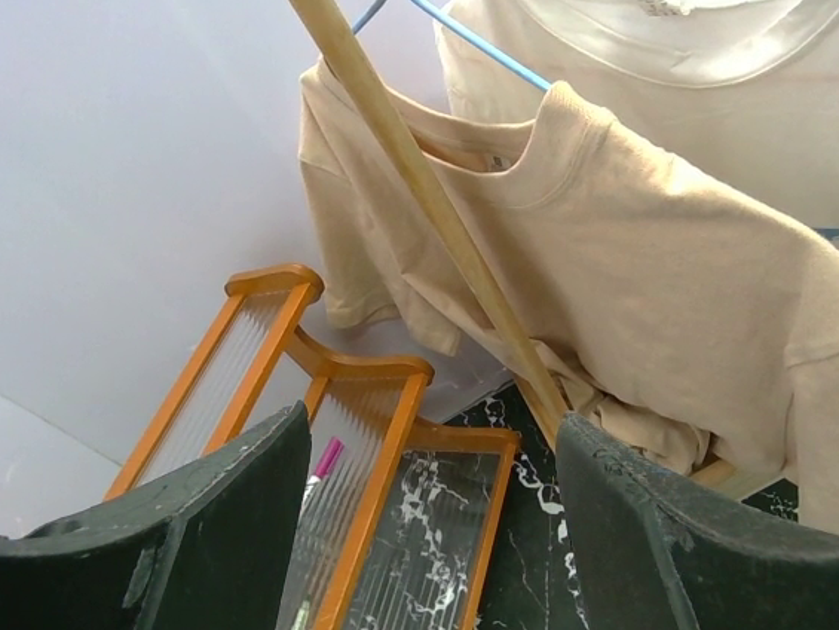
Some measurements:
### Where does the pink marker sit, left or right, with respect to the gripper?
left

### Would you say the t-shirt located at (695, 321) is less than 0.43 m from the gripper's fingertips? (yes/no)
yes

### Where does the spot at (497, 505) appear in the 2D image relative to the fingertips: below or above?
below

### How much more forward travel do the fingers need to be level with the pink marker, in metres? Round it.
0.20

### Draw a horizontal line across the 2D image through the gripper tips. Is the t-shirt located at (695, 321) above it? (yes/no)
yes

